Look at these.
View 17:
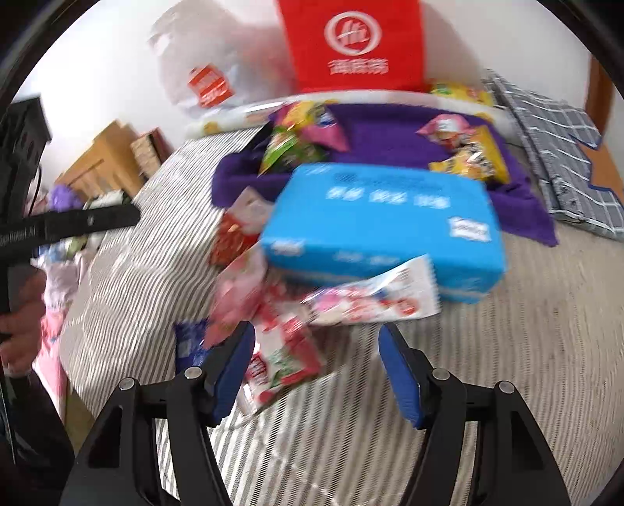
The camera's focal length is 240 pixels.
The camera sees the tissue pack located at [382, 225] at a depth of 134 mm.
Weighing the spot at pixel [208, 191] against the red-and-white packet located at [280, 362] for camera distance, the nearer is the red-and-white packet located at [280, 362].
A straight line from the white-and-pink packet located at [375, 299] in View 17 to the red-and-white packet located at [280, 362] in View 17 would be 67 mm long.
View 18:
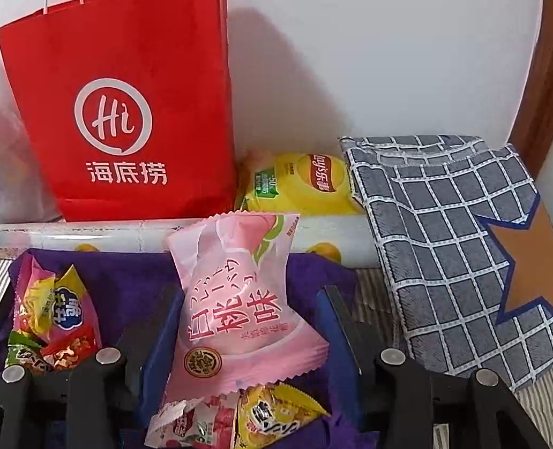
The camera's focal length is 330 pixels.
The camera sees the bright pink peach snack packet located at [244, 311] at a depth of 100 mm.
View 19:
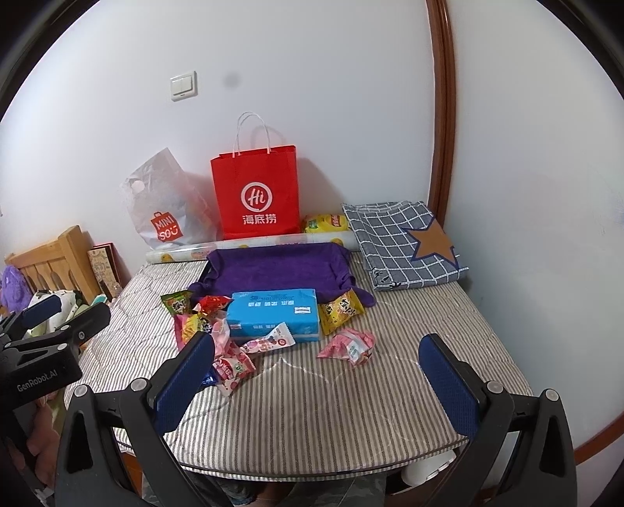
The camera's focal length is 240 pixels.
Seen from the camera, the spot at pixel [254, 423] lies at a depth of 272 mm.
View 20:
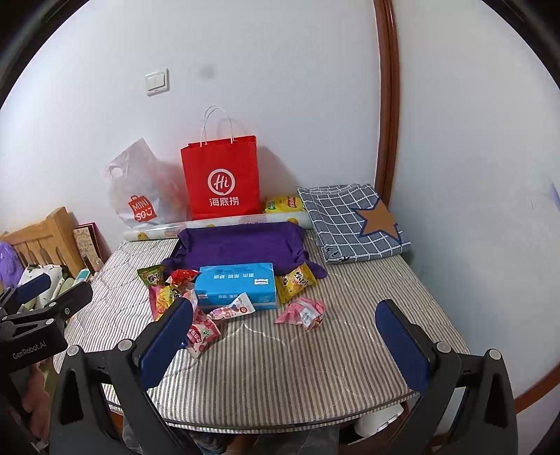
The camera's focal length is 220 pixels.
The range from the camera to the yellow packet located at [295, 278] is 423 mm.
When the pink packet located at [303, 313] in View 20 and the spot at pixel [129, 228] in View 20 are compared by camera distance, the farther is the spot at pixel [129, 228] in View 20.
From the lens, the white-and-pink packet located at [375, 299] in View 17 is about 135 mm away.
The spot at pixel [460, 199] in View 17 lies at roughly 134 mm from the camera.
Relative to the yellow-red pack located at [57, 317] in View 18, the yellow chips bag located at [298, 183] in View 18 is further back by 154 mm.
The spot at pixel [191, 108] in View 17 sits 388 mm from the camera.
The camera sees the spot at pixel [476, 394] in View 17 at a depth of 61 mm.
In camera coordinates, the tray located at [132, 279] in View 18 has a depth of 313 mm.
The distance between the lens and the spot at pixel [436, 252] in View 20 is 520 mm.
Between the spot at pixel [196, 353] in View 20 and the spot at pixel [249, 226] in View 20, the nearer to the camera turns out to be the spot at pixel [196, 353] in View 20.
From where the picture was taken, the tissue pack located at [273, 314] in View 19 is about 379 mm away.
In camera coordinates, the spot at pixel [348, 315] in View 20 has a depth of 386 mm.
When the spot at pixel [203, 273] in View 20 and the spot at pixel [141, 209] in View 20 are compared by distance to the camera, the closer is the spot at pixel [203, 273] in View 20.
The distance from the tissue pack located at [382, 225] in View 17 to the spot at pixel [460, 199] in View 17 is 61 mm.
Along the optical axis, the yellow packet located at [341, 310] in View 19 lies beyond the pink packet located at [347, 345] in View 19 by 84 mm.
